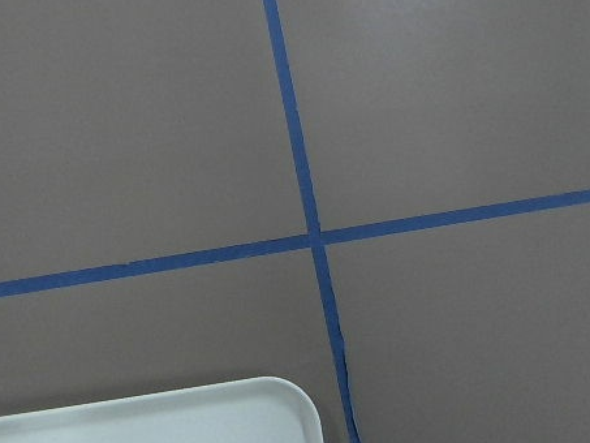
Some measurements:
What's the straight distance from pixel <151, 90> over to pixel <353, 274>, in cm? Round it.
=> roughly 20 centimetres
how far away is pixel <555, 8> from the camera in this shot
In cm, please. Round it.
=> roughly 50 centimetres
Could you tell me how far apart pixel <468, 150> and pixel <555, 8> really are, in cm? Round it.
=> roughly 15 centimetres
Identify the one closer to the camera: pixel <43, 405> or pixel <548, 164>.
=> pixel <43, 405>
